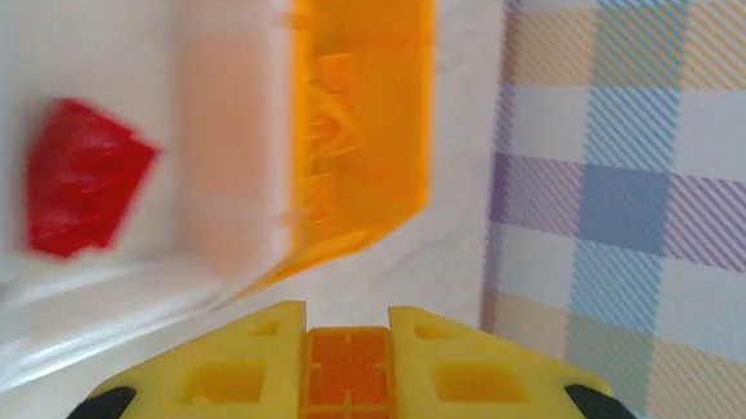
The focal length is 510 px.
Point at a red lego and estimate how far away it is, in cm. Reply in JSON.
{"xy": [79, 175], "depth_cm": 19.6}
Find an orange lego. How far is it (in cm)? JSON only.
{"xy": [347, 409], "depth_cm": 7.1}
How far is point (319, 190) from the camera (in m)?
0.353
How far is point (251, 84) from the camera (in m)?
0.245
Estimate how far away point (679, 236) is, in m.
0.522
